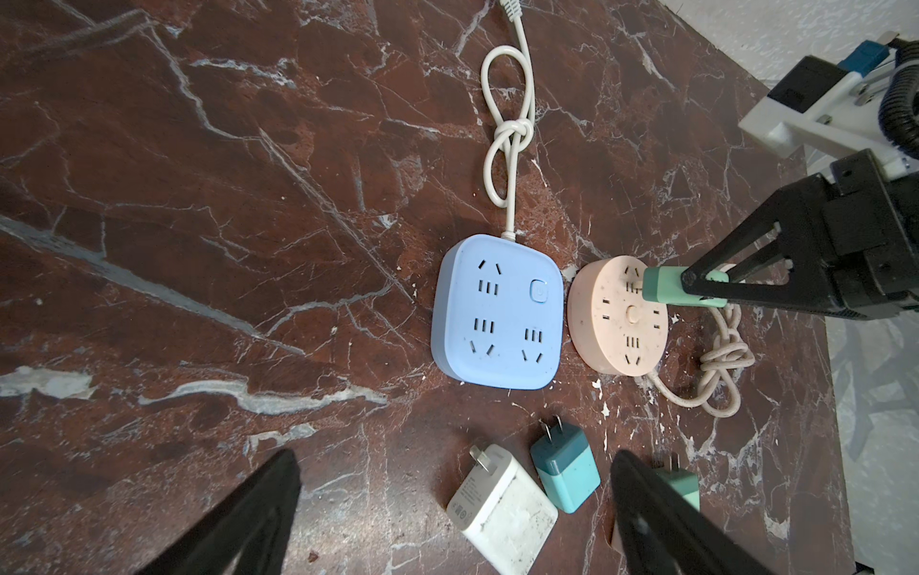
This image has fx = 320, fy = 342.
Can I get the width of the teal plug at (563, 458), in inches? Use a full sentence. To fit around the teal plug at (563, 458), the fingers should spread 1.8 inches.
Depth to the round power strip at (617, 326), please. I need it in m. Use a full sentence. The round power strip at (617, 326) lies at roughly 0.280 meters from the camera.
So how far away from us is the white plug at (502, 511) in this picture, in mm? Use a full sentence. Measured from the camera, the white plug at (502, 511) is 209 millimeters away.
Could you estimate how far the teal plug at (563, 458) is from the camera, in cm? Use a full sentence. The depth of the teal plug at (563, 458) is 24.0 centimeters.
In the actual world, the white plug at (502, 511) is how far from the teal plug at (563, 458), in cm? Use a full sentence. A straight line from the white plug at (502, 511) to the teal plug at (563, 458) would be 6.1 centimeters long.
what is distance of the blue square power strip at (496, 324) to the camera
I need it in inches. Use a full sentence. Looking through the camera, the blue square power strip at (496, 324) is about 8.9 inches away.
